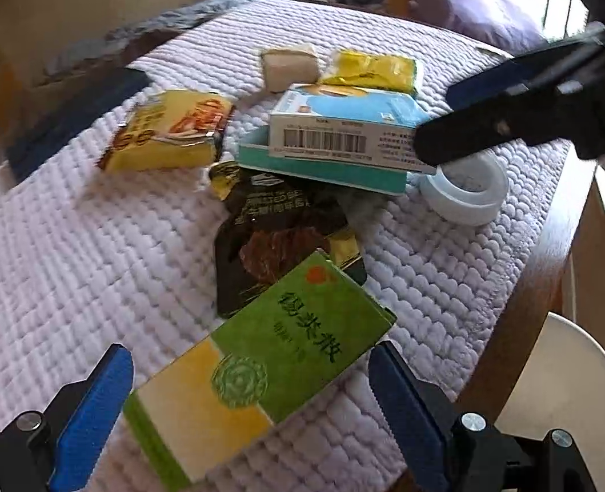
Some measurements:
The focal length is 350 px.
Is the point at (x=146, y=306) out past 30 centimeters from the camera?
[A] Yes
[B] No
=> [B]
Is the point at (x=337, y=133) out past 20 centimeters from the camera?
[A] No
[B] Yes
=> [A]
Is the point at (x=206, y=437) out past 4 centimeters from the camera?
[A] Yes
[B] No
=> [A]
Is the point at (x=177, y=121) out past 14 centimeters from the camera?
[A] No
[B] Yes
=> [B]
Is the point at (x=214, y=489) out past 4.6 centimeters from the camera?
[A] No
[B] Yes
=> [B]
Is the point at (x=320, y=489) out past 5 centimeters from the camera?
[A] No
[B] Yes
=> [B]
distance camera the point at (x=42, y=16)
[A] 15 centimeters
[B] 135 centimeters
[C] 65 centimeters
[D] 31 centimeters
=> [B]
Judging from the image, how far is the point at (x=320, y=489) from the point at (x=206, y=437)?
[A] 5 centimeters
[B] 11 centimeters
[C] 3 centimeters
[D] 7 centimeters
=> [A]
